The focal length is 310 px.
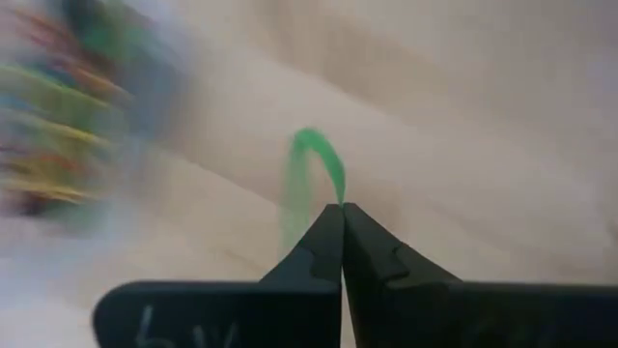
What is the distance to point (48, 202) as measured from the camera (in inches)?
8.52

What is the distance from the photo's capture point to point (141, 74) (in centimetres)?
22.4

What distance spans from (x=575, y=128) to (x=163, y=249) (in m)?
0.296

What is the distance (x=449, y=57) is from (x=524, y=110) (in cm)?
6.1

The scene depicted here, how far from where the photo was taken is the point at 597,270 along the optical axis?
0.672 feet

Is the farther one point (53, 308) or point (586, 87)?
point (53, 308)

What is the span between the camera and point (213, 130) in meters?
0.224

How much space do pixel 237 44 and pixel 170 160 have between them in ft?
0.314

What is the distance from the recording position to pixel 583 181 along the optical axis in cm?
20.4

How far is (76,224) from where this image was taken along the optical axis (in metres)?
0.232

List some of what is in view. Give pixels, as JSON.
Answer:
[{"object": "green rubber band", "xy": [311, 174]}]

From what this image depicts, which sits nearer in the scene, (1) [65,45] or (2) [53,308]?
(1) [65,45]

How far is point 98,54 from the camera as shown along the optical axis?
0.211 metres

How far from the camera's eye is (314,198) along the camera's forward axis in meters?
0.219

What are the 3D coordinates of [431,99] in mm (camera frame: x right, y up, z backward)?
(83, 50, -212)

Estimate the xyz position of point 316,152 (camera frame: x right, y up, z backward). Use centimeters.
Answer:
(0.6, 1.5, -21.8)

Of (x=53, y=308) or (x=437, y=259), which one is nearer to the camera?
(x=437, y=259)

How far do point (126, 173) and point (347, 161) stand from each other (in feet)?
0.527
